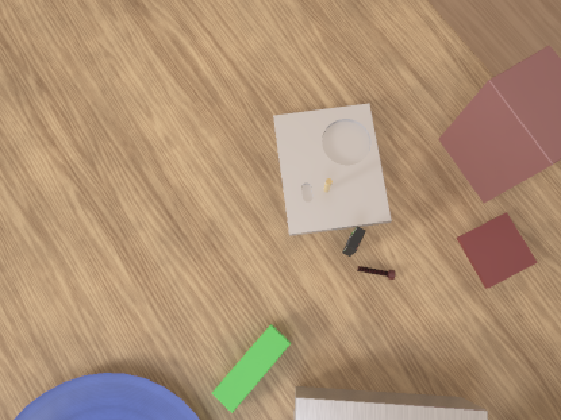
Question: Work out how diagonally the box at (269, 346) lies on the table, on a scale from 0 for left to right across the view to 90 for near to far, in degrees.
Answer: 48 deg.

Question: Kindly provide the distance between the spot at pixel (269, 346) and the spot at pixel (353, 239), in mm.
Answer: 124 millimeters.

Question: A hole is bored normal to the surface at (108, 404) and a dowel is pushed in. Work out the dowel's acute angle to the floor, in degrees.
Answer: 71 deg.

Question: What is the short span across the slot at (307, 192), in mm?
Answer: 10 millimeters.

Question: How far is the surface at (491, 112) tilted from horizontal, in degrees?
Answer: 90 deg.

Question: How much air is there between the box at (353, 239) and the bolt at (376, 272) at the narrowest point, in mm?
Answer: 11 millimeters.

